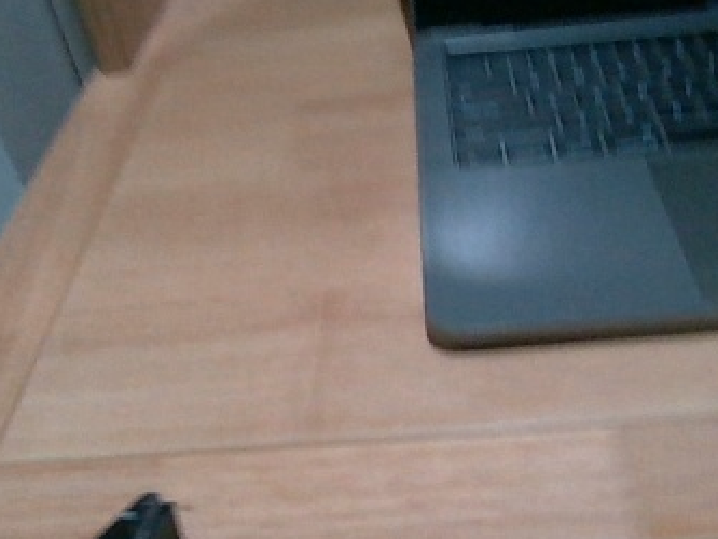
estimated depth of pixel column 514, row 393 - 25 centimetres
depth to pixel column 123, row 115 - 43 centimetres
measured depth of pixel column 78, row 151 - 41 centimetres
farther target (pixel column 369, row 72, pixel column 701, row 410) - pixel column 369, row 72
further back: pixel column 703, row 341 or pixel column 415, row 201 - pixel column 415, row 201
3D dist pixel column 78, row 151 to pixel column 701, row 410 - 30 centimetres
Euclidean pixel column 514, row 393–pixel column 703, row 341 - 6 centimetres
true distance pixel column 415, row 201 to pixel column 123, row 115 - 17 centimetres
